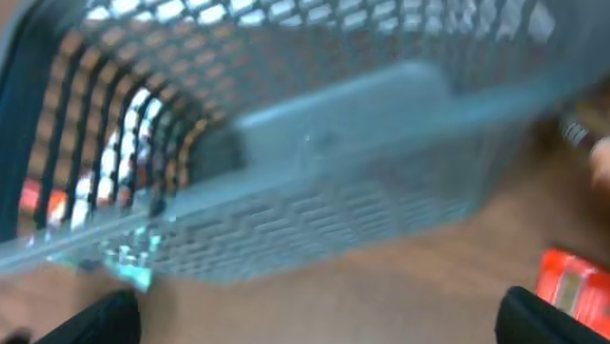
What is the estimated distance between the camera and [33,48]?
35.7cm

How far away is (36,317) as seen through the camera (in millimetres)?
570

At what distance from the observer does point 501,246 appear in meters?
0.396

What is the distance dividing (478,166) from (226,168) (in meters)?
0.340

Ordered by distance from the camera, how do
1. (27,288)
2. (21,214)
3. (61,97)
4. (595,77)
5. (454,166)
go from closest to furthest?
1. (595,77)
2. (454,166)
3. (21,214)
4. (61,97)
5. (27,288)

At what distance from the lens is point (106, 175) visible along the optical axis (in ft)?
1.310

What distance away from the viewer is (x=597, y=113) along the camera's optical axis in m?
0.329

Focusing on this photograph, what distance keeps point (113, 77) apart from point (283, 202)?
280 mm

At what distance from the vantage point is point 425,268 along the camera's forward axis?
0.414 metres

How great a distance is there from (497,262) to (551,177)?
4.48 inches

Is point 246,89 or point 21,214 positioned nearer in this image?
point 21,214

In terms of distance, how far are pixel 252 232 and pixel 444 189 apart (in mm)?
159

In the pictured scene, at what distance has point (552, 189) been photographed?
1.327 ft

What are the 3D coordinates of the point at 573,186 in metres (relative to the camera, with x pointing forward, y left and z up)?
(0.398, -0.290, -0.015)

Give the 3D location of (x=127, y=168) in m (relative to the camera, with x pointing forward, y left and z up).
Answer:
(0.425, 0.190, 0.004)

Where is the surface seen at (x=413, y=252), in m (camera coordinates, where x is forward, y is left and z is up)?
(0.426, -0.122, -0.091)

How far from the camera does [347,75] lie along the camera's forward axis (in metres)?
0.505

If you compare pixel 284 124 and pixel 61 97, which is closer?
pixel 61 97

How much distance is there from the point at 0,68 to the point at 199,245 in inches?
8.68

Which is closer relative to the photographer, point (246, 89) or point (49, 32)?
point (49, 32)

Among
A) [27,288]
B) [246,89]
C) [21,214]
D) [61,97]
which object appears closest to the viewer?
[21,214]

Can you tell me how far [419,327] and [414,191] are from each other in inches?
6.93

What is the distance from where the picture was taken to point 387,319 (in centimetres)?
40.4
